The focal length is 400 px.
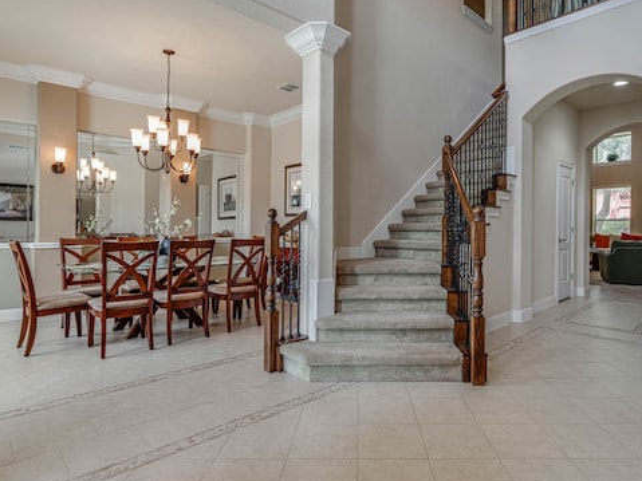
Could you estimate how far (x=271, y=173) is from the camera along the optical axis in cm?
728

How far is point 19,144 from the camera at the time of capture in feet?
17.7

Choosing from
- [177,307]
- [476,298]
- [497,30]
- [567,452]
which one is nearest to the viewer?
[567,452]

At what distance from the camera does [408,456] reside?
1996mm

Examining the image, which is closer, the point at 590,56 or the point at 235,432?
the point at 235,432

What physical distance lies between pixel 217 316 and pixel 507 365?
11.5ft

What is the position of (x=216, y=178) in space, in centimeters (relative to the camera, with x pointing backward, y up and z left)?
(-739, 110, 185)

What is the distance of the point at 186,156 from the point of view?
6507 millimetres

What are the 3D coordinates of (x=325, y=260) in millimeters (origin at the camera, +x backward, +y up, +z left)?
(-3397, -168, -42)

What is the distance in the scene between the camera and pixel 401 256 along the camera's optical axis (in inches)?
168

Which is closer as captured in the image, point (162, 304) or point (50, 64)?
point (162, 304)

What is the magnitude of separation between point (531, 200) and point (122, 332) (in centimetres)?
499

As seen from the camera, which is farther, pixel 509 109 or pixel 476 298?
pixel 509 109

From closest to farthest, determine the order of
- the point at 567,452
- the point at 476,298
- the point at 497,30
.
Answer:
the point at 567,452 → the point at 476,298 → the point at 497,30

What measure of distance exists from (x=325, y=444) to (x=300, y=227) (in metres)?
1.81

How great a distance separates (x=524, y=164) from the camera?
4.65 metres

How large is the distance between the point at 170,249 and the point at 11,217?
281 centimetres

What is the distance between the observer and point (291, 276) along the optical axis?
354cm

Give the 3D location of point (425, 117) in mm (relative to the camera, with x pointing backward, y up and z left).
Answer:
(-4994, 1554, -1325)

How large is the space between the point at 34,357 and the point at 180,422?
206cm

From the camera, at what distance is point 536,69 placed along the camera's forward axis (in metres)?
4.56

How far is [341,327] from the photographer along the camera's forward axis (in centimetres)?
330

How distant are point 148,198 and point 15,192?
5.29ft
